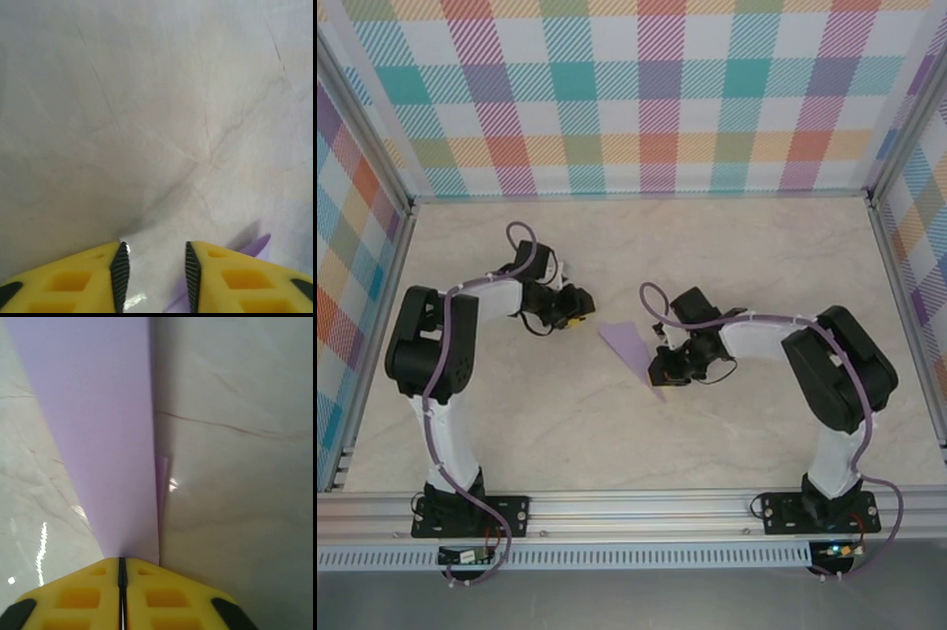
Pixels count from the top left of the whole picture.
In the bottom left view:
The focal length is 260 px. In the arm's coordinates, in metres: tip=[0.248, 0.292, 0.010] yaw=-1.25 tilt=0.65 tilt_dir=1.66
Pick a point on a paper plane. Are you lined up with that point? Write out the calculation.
Paper plane: at (102, 434)
Spot straight below the gripper: (126, 567)
Gap right in the image ≈ -0.007 m
Gap up in the image ≈ 0.049 m
Image right, in the arm's axes = (cos(yaw), sin(yaw)) = (cos(-1.25), sin(-1.25)) = (0.315, -0.949)
Image up, in the arm's axes = (-sin(yaw), cos(yaw)) = (0.949, 0.315)
Move = gap right × image right + gap up × image up = -0.007 × (0.315, -0.949) + 0.049 × (0.949, 0.315) = (0.044, 0.022) m
Target = tip + move = (0.248, 0.292) + (0.044, 0.022) = (0.292, 0.314) m
Distance to move = √(0.044² + 0.022²) = 0.049 m
Lined up (within 0.02 m)? 0.049 ≥ 0.02, so no
